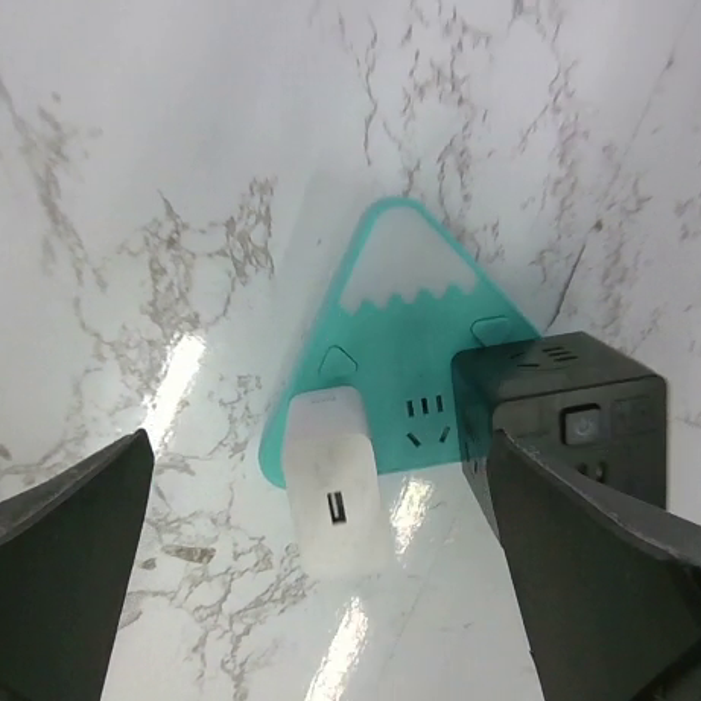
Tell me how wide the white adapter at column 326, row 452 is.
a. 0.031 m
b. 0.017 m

a. 0.031 m

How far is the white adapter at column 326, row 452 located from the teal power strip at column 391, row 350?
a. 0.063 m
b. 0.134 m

a. 0.063 m

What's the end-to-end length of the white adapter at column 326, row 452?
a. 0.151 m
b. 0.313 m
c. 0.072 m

c. 0.072 m

